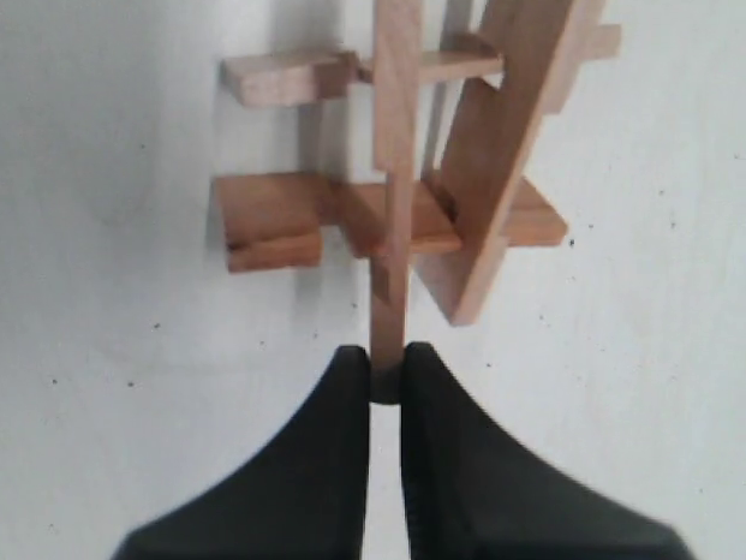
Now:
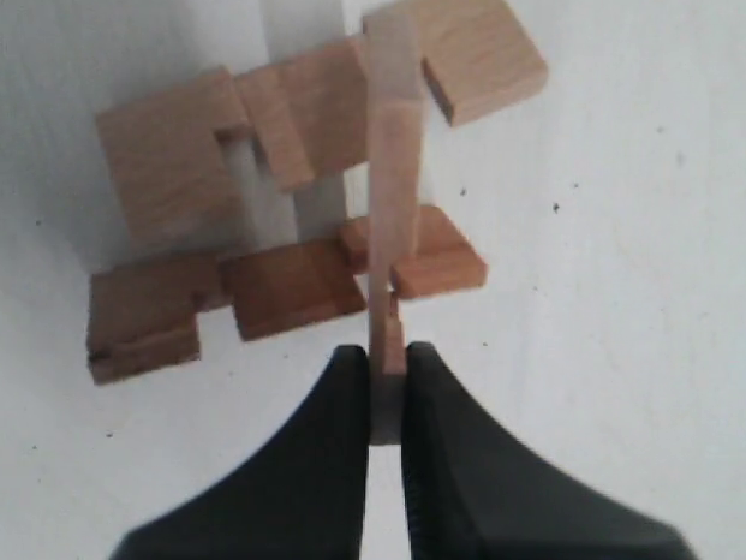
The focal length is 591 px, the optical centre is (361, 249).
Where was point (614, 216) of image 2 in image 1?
[615, 262]
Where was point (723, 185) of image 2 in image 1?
[702, 255]
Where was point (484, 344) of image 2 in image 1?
[489, 362]
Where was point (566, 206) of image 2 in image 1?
[579, 243]
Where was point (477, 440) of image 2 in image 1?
on the gripper
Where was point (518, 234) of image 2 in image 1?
[537, 259]
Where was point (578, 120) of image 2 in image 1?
[602, 167]
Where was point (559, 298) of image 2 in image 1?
[558, 330]
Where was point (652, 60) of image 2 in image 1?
[664, 130]
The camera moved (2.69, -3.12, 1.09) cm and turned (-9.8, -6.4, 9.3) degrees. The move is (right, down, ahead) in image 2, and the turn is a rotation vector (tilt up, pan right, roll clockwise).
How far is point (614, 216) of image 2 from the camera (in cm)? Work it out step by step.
In image 1: (615, 262)
Lens distortion: small
With the camera's turn undone = (615, 262) rotated by (9.8, 6.4, -9.3) degrees = (693, 108)
Parallax in y = 108 − 216 = -108 px
Pixels from centre = 108 − 249 = -141 px
Depth = (focal length × move down − pixels from centre × move ahead) ÷ parallax = (591 × (-3.12) − (-141) × 1.09) ÷ (-108) = (-1843.92 − (-153.69)) ÷ (-108) = -1690.23 ÷ (-108) = 15.7 cm
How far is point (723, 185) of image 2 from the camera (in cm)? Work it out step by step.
In image 1: (702, 255)
Lens distortion: small
With the camera's turn undone = (702, 255) rotated by (9.8, 6.4, -9.3) degrees = (793, 83)
Parallax in y = 83 − 185 = -102 px
Pixels from centre = 83 − 249 = -166 px
Depth = (focal length × move down − pixels from centre × move ahead) ÷ parallax = (591 × (-3.12) − (-166) × 1.09) ÷ (-102) = (-1843.92 − (-180.94)) ÷ (-102) = -1662.98 ÷ (-102) = 16.3 cm
